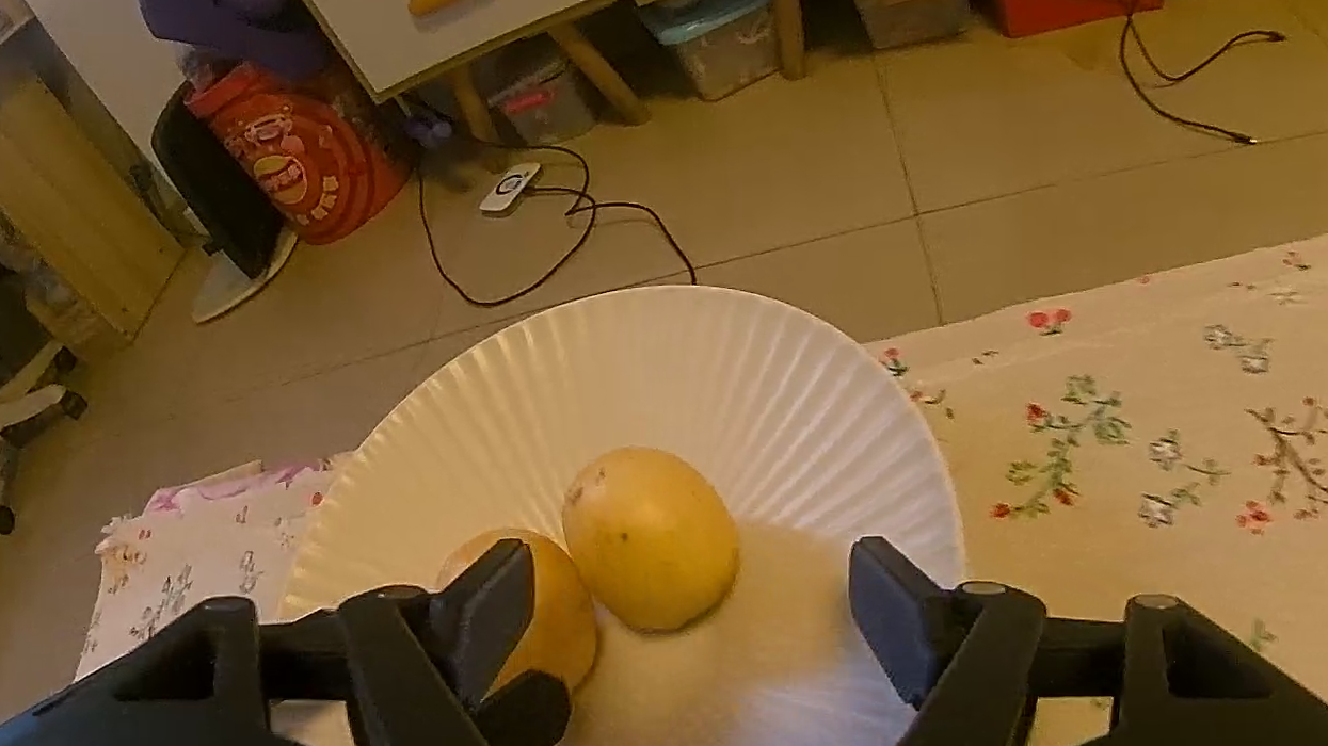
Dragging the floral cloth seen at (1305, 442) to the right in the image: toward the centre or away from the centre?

away from the centre

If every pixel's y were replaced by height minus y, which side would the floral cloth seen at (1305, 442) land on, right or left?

right

